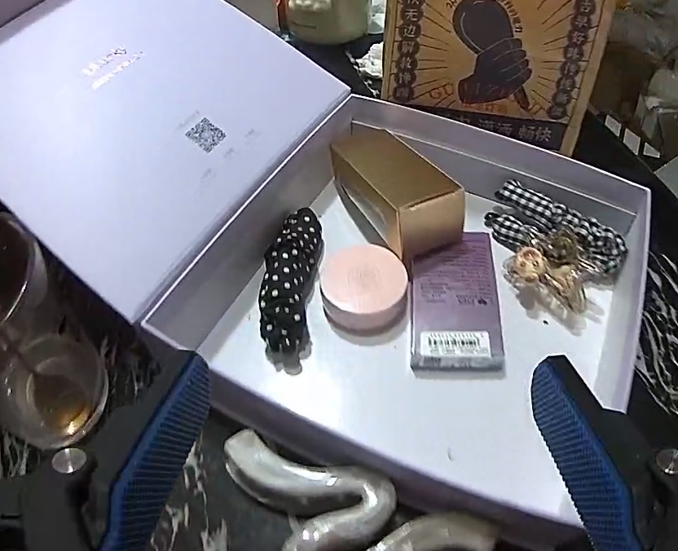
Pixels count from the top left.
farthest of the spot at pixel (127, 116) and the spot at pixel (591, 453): The spot at pixel (127, 116)
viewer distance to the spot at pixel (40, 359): 0.19 m
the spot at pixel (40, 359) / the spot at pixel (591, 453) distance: 0.21 m
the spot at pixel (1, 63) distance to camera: 0.24 m
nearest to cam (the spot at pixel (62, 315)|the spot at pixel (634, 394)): The spot at pixel (62, 315)
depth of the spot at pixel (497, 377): 0.26 m
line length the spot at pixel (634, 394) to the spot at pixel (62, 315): 0.31 m
